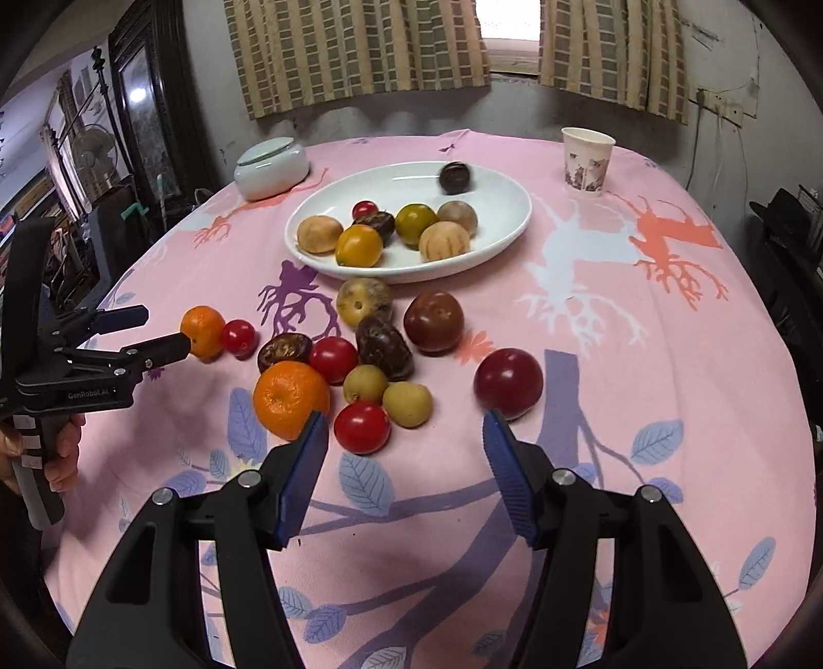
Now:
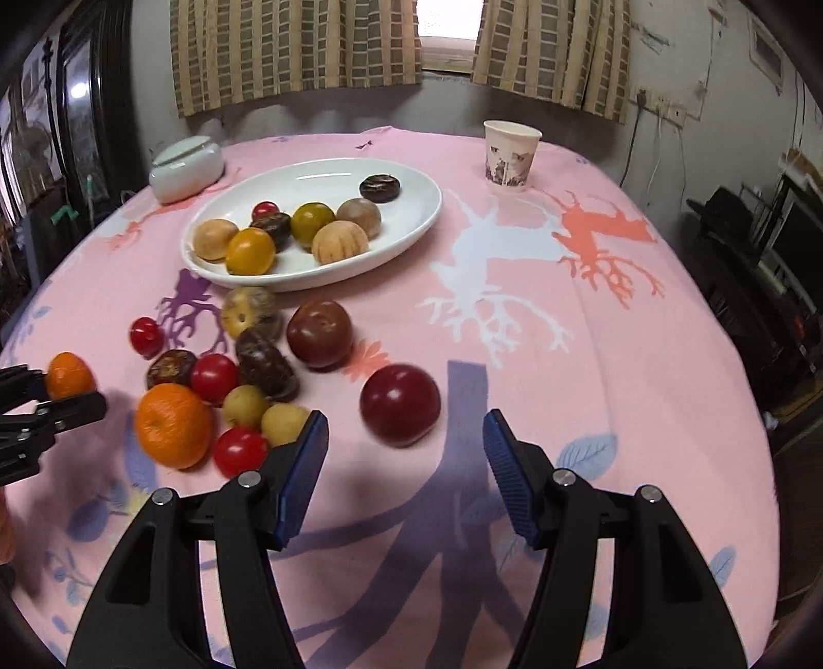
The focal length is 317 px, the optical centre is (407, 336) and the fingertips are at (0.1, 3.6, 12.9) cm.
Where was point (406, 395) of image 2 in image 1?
[517, 375]
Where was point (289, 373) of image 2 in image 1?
[409, 355]
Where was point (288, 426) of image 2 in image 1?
[411, 401]
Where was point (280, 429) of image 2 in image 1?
[403, 403]
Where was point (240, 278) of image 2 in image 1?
[352, 269]
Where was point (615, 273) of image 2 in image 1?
[685, 276]
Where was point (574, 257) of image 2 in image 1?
[649, 261]
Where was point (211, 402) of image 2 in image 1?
[330, 380]
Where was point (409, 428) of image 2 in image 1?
[517, 405]
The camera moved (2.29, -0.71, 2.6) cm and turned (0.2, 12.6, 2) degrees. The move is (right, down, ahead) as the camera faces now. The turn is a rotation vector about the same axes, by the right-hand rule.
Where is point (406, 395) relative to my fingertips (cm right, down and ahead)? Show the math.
Same point in image 1: (517, 375)
Lens distortion: too large to triangulate
Depth by eye ≈ 13.8 cm
Right of the camera = (x - centre x) × depth / focal length = (406 - 407) × 13.8 / 317 = 0.0 cm
Down from the camera = (y - centre y) × depth / focal length = (395 - 336) × 13.8 / 317 = 2.6 cm
Offset = (right, down, depth) - fingertips = (0.0, 2.6, 13.8) - (0.1, 3.6, 12.9) = (-0.1, -1.0, 0.9) cm
If I closed now, would that point be between the fingertips? maybe
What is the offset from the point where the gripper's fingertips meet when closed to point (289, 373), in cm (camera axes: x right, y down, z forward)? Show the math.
Same point in image 1: (409, 355)
Lens distortion: too large to triangulate
Depth by eye ≈ 15.7 cm
Right of the camera ≈ -6.2 cm
Down from the camera ≈ 1.9 cm
Offset = (right, down, depth) - fingertips = (-6.2, 1.9, 15.7) - (0.1, 3.6, 12.9) = (-6.3, -1.7, 2.8) cm
If I closed now, would that point be between the fingertips? no
